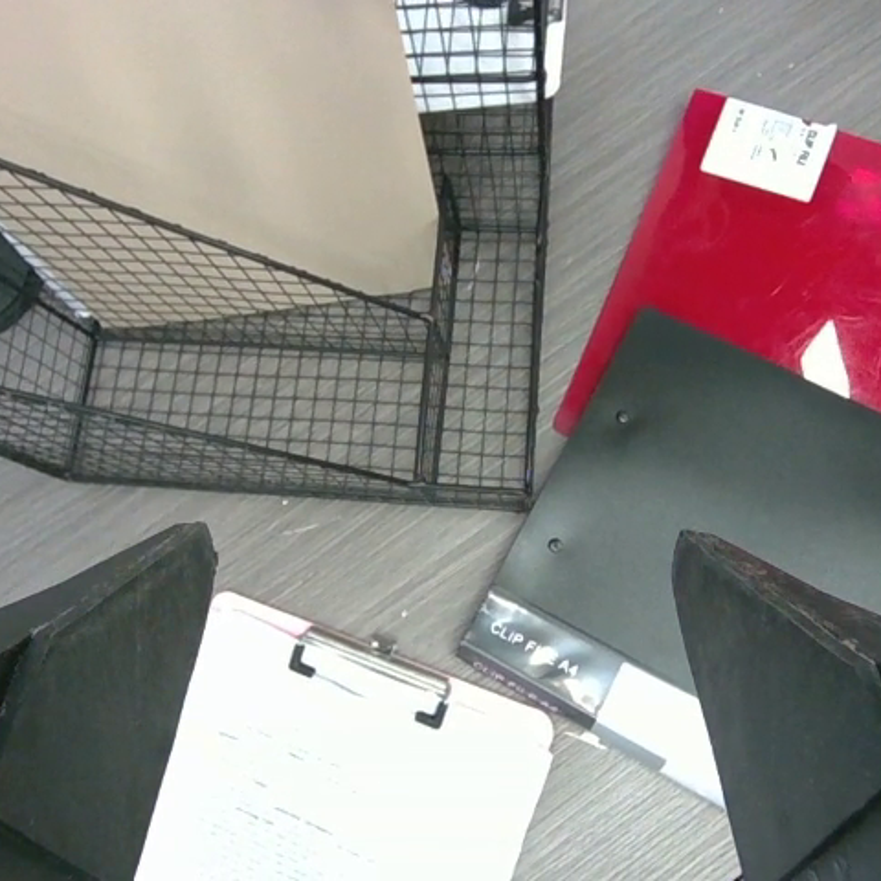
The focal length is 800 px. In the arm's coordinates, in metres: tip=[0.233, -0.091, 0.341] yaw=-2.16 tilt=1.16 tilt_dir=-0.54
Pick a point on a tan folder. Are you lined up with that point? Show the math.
Tan folder: pixel (217, 111)
Where the gripper would land, going straight down: (513, 628)
Offset right in the image ≈ -0.120 m
Offset up in the image ≈ 0.219 m
Image right, in the arm's axes = (cos(yaw), sin(yaw)) = (cos(-2.16), sin(-2.16)) = (-0.556, -0.831)
Image up, in the arm's axes = (-sin(yaw), cos(yaw)) = (0.831, -0.556)
Move = offset right · image right + offset up · image up = -0.120 · (-0.556, -0.831) + 0.219 · (0.831, -0.556) = (0.249, -0.022) m
Goal = tip + move = (0.233, -0.091) + (0.249, -0.022) = (0.482, -0.113) m
Length of the move = √(0.249² + (-0.022)²) = 0.250 m
Lined up (within 0.02 m)? 0.250 ≥ 0.02, so no
